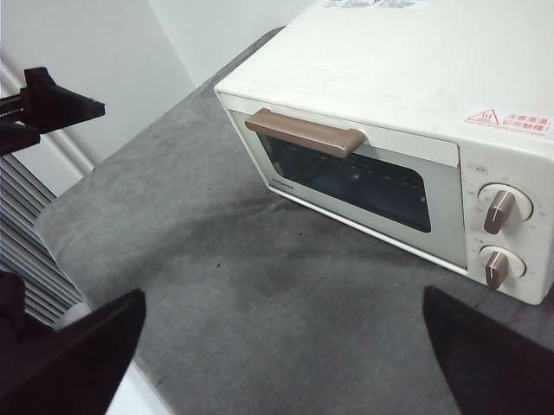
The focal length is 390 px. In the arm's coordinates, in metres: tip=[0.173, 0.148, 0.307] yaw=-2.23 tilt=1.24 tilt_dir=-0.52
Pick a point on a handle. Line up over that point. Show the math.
Handle: pixel (339, 143)
Where the gripper would land: below the image
Gap right in the image ≈ 0.016 m
Gap up in the image ≈ 0.207 m
Image right, in the arm's axes = (cos(yaw), sin(yaw)) = (cos(-2.23), sin(-2.23)) = (-0.612, -0.790)
Image up, in the arm's axes = (-sin(yaw), cos(yaw)) = (0.790, -0.612)
Move = gap right × image right + gap up × image up = 0.016 × (-0.612, -0.790) + 0.207 × (0.790, -0.612) = (0.154, -0.139) m
Target = tip + move = (0.173, 0.148) + (0.154, -0.139) = (0.327, 0.009) m
Length of the move = √(0.154² + (-0.139)²) = 0.207 m
Lined up to begin with (within 0.02 m)? 0.207 ≥ 0.02, so no
